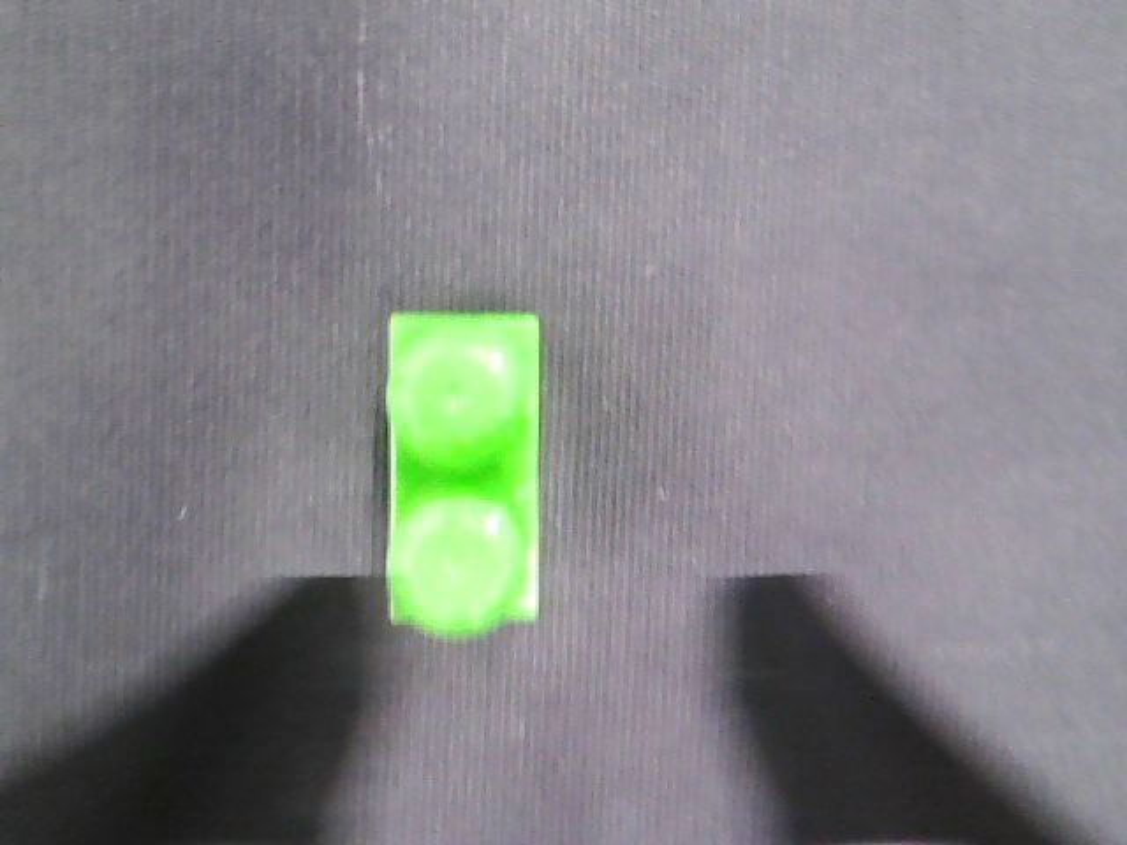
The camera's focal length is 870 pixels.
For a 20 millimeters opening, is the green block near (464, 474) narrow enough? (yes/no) no
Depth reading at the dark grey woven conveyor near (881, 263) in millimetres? roughly 208 millimeters
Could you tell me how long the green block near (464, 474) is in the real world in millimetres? roughly 64 millimeters
